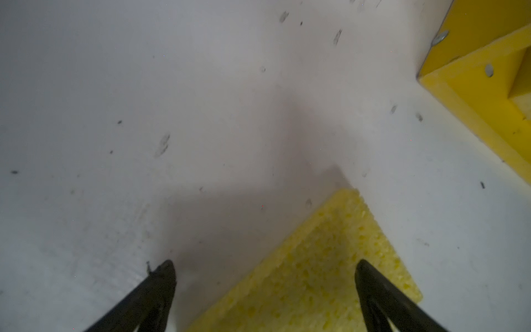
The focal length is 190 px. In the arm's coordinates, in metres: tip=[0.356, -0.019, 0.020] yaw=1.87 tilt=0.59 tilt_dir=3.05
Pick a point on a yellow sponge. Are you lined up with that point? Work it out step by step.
Yellow sponge: at (297, 293)
Where the gripper would land: (258, 262)
Offset right in the picture: about 0.017 m
Offset up in the picture: about -0.012 m
Picture right, in the arm's axes = (cos(yaw), sin(yaw)) = (cos(1.87), sin(1.87)) = (-0.295, 0.956)
Picture up, in the arm's axes = (-sin(yaw), cos(yaw)) = (-0.956, -0.295)
Move = offset right * picture right + offset up * picture up = 0.017 * (-0.295, 0.956) + (-0.012) * (-0.956, -0.295) = (0.006, 0.020) m
New position = tip + move = (0.356, -0.019) + (0.006, 0.020) = (0.362, 0.001) m
Length of the move = sqrt(0.006^2 + 0.020^2) = 0.021 m
Lined up (within 0.02 m)? 0.021 >= 0.02, so no
